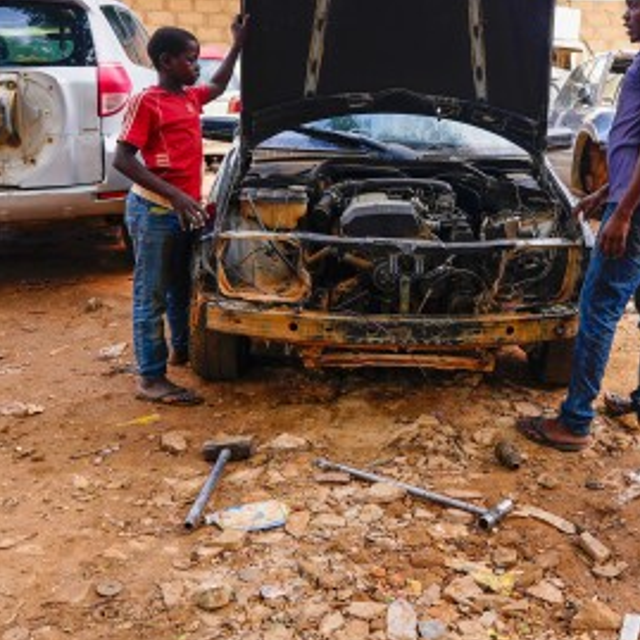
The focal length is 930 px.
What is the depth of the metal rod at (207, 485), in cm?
335.9
